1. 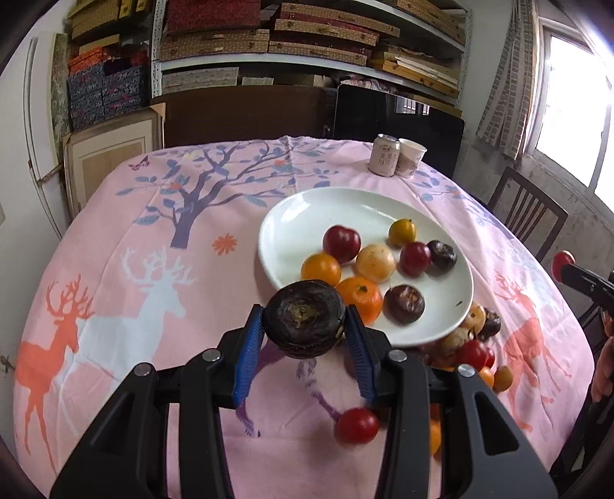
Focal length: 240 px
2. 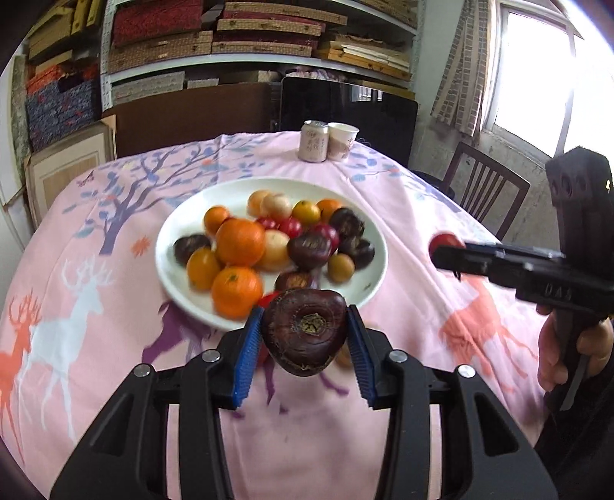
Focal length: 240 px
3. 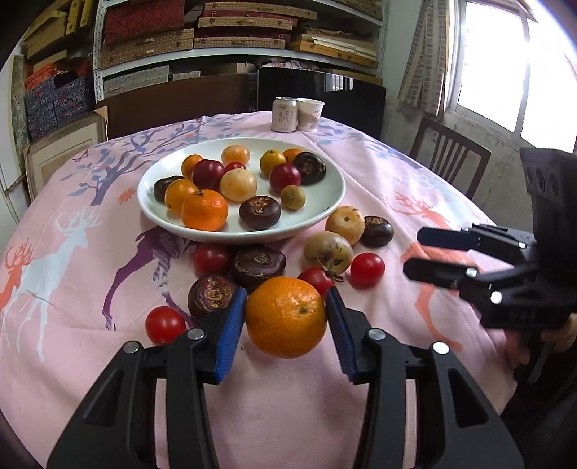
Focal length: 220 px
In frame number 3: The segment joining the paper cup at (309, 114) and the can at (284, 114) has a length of 2.6 inches.
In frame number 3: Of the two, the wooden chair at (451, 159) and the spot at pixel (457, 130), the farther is the spot at pixel (457, 130).
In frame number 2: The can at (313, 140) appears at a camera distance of 18.7 inches.
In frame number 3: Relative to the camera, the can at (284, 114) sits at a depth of 19.1 inches.
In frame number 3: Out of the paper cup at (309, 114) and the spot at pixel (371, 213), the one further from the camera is the paper cup at (309, 114).
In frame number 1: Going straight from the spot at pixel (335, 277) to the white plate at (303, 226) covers 4.3 inches.
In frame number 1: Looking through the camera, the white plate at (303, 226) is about 11.7 inches away.
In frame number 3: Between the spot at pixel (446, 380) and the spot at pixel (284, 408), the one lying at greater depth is the spot at pixel (284, 408).
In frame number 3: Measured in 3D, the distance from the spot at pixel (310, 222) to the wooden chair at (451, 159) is 36.4 inches.
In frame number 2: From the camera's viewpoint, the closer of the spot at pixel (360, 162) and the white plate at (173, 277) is the white plate at (173, 277).
